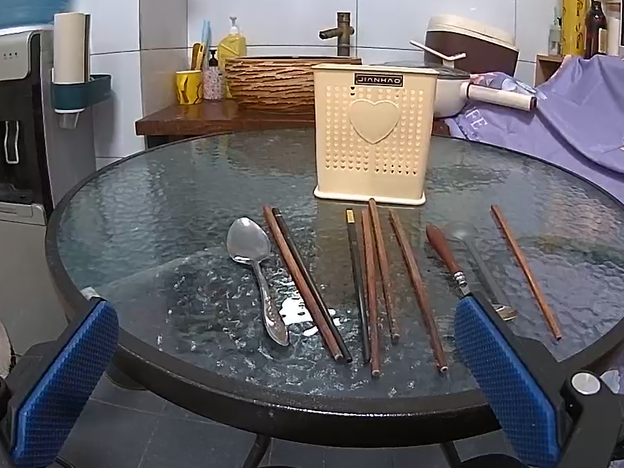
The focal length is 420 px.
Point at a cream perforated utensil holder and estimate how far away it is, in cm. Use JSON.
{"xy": [373, 113], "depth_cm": 45.3}
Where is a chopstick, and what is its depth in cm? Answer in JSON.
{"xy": [548, 314], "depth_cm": 25.1}
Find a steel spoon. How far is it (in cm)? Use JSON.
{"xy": [248, 243], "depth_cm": 35.9}
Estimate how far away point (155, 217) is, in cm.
44.4
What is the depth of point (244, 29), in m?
1.384
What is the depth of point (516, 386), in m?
0.070
